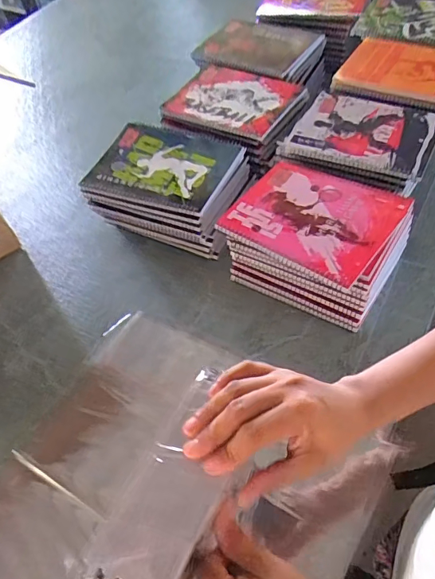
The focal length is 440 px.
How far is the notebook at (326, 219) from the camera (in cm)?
55.4
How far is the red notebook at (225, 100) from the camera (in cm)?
68.7
